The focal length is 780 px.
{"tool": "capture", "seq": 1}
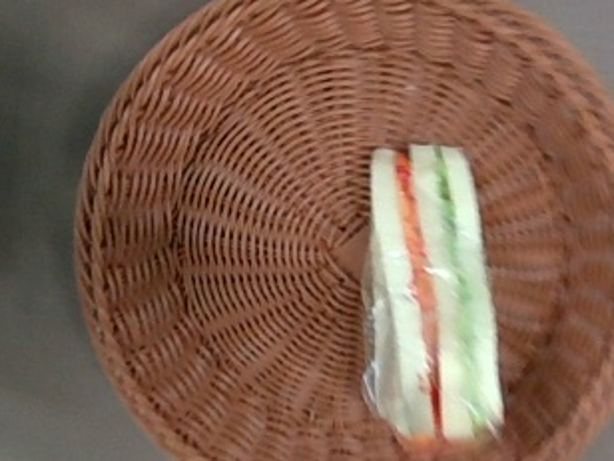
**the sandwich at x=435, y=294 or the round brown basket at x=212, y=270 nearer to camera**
the sandwich

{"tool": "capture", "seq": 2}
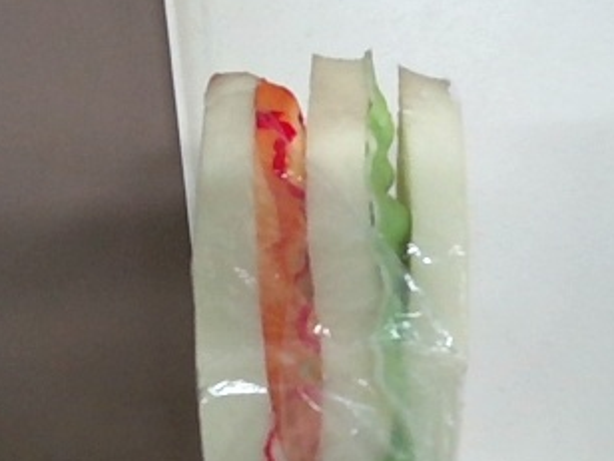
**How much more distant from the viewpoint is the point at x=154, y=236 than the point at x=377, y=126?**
around 183 mm

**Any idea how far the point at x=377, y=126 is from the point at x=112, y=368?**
around 225 mm

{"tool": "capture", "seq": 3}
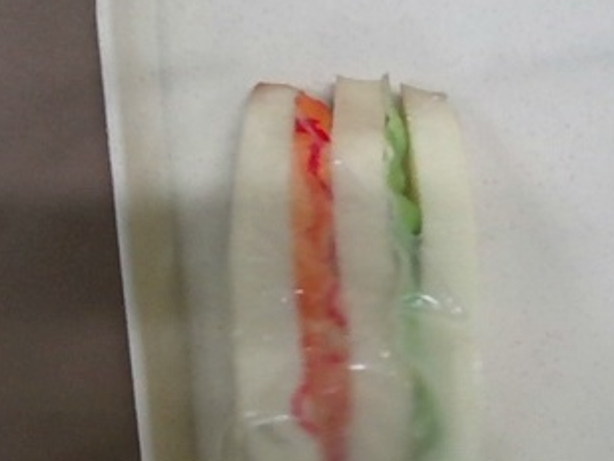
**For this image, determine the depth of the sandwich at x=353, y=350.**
around 143 mm

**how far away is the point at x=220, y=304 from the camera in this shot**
around 201 mm

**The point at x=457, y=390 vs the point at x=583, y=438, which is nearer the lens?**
the point at x=457, y=390

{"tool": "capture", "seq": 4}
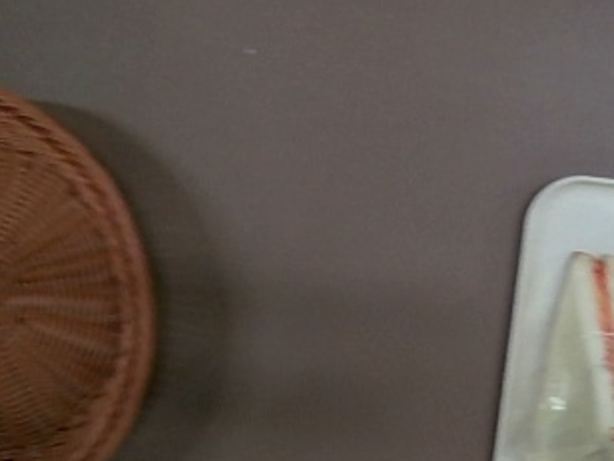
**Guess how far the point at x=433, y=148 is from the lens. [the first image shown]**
around 383 mm

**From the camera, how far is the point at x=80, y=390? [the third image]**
around 211 mm

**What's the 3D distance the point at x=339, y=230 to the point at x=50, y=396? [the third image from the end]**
around 241 mm

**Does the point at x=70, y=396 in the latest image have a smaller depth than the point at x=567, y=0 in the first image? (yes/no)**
no

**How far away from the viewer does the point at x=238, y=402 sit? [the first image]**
around 449 mm

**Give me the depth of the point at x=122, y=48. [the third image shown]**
around 191 mm

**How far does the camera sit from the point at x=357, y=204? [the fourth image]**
around 510 mm

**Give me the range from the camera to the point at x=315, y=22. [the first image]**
around 388 mm

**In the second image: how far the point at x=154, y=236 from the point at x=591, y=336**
around 177 mm

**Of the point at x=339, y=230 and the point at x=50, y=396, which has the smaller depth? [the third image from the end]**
the point at x=339, y=230

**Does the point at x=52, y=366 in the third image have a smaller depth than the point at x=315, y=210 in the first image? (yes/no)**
yes

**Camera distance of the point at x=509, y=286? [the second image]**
around 299 mm

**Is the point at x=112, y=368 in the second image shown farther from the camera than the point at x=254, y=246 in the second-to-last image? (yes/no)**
yes

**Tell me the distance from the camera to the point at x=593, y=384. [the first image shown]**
around 369 mm

